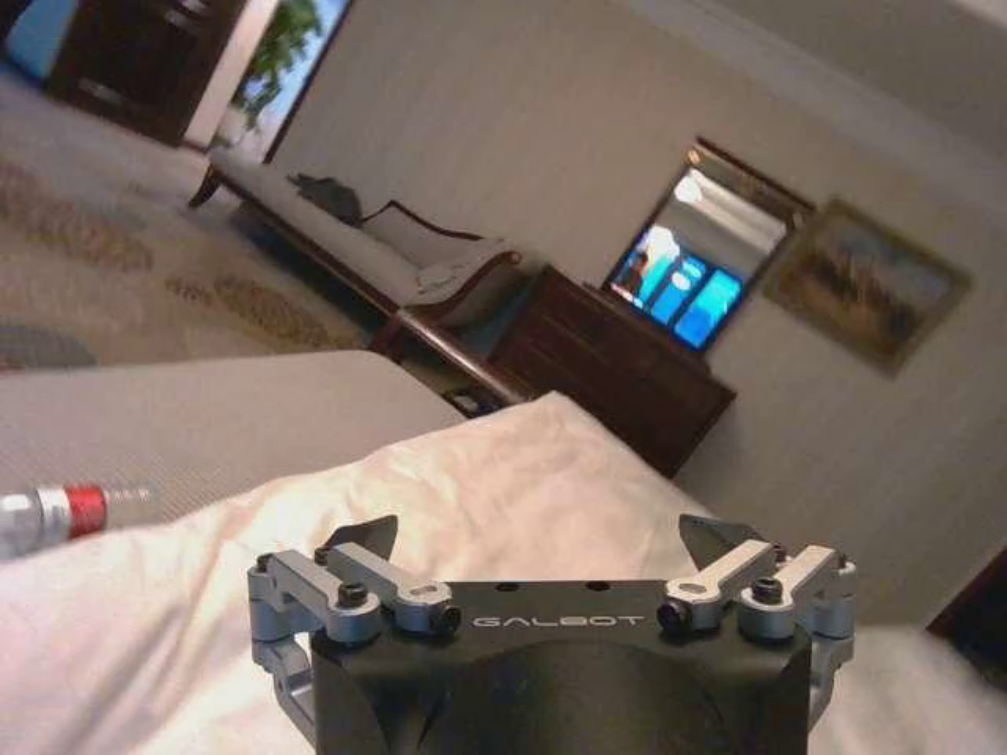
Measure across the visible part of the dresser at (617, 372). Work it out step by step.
True span ≈ 111.1 cm
Opposite edges: (519, 313), (709, 428)
Apparent span = √((709 − 519)² + (428 − 313)²) = 222 px
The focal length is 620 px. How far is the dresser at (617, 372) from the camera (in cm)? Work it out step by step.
Depth = focal length × true span / apparent span = 620 × 111.1 / 222 = 310.3 cm
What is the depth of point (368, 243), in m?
3.47
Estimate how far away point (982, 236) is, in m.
3.07
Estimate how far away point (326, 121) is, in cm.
397.4
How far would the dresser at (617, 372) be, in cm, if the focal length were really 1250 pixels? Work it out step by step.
Depth = focal length × true span / apparent span = 1250 × 111.1 / 222 = 625.6 cm
